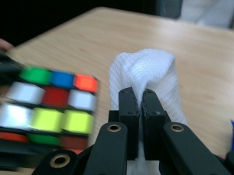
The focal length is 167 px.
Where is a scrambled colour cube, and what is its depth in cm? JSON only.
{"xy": [47, 109], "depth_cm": 10.6}
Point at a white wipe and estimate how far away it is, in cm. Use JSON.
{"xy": [144, 72], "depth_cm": 11.5}
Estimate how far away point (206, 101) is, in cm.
25.3
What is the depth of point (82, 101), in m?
0.116
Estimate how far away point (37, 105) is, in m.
0.106
